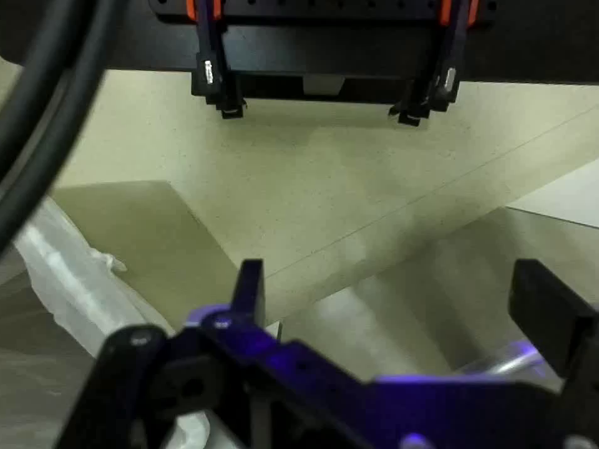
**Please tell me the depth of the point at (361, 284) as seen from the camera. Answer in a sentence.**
It's 114.5 cm away.

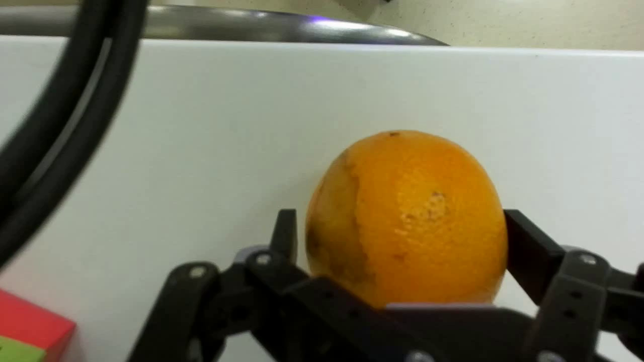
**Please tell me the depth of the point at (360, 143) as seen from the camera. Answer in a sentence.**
It's 15.6 cm away.

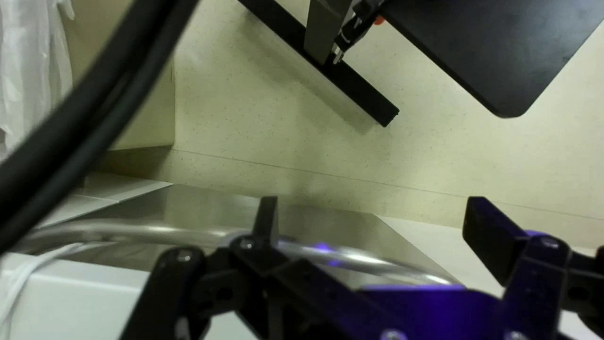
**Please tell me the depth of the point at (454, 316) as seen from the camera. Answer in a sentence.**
It's 8.6 cm away.

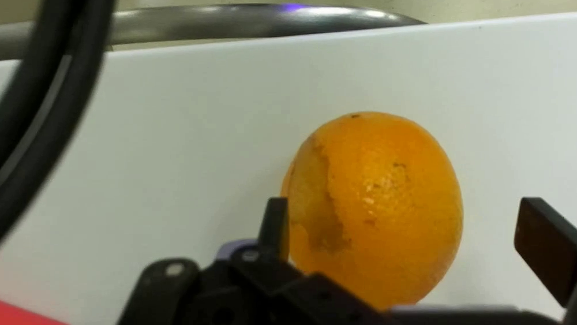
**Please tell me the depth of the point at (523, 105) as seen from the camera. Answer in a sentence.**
It's 22.7 cm away.

